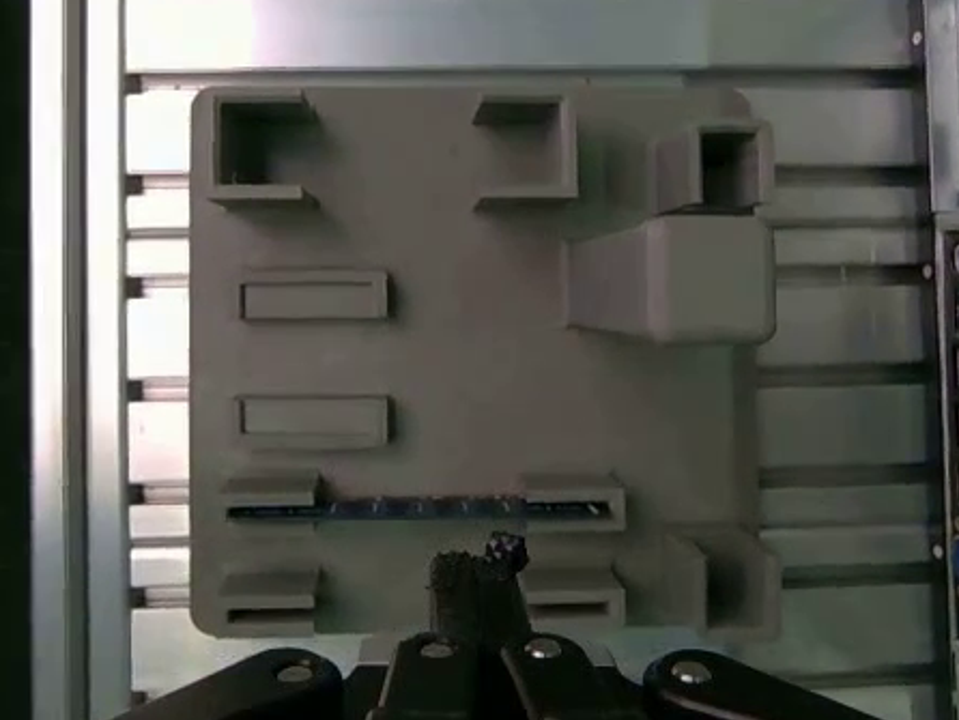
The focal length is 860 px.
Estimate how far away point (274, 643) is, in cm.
31.4
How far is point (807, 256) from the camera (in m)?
0.337
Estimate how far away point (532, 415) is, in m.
0.324
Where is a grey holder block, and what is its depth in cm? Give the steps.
Location: (446, 353)
Opposite edges: (190, 364), (755, 364)
Span in the image = 755 - 190 = 565 px
Physical span ≈ 21.7 cm
Depth = focal length * physical span / span in the image = 860 * 21.7 / 565 = 33.0 cm
